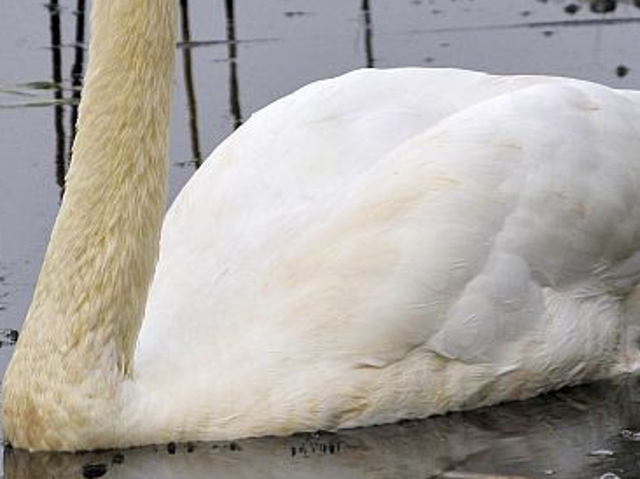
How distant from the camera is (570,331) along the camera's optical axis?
14738 millimetres

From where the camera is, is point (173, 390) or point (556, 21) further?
point (556, 21)

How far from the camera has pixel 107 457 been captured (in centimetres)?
1393

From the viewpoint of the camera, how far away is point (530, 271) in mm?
14578

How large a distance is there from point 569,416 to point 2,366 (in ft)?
5.79

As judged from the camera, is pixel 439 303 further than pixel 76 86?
No

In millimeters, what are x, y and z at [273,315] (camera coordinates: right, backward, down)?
(-124, -14029, 204)

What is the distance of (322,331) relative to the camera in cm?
1398

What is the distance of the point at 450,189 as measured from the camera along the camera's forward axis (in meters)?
14.3

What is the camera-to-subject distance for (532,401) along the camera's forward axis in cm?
1480

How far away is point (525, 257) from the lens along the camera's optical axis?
14499 mm

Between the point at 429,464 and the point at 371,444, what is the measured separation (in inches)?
12.3

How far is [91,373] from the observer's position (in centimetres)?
1385

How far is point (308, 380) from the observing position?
549 inches

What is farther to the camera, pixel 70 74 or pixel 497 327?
pixel 70 74

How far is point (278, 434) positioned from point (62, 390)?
1.97ft

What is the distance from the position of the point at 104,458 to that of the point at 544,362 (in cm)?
144

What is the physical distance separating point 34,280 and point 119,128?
253cm

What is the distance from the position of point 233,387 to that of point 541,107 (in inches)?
56.4

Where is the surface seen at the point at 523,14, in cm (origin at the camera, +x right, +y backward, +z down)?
(82, -2099, -90)

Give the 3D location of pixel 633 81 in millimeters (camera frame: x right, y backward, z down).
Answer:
(1169, -19467, -589)
